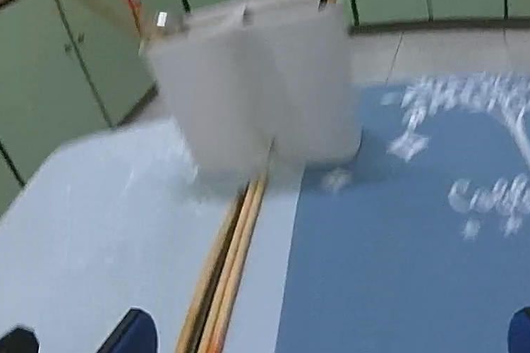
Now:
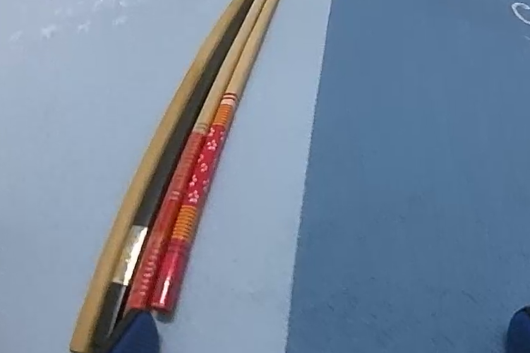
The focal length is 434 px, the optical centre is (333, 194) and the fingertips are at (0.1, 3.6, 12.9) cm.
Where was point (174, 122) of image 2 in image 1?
out of view
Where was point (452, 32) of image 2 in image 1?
[391, 242]
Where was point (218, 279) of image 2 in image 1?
out of view
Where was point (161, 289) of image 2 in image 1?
out of view
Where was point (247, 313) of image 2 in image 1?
out of view
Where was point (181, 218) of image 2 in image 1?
out of view
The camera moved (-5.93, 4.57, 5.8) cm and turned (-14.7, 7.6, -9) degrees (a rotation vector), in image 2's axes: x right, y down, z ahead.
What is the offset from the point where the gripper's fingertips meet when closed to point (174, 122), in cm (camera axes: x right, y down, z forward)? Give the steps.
In image 1: out of view, so can't triangulate
Depth by eye: about 15.5 cm
Right of the camera: about -6.0 cm
Down from the camera: about -2.7 cm
Offset = (right, down, depth) - fingertips = (-6.0, -2.7, 15.5) - (0.1, 3.6, 12.9) = (-6.1, -6.3, 2.6) cm
Would the fingertips close on that exact spot? no
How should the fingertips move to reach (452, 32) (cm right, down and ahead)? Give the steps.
In image 1: (391, 242)
Lens distortion: too large to triangulate
Depth by eye: about 20.1 cm
Right of the camera: about 6.0 cm
Down from the camera: about -8.1 cm
Offset = (right, down, depth) - fingertips = (6.0, -8.1, 20.1) - (0.1, 3.6, 12.9) = (5.9, -11.7, 7.2) cm
Would the fingertips close on that exact spot? no
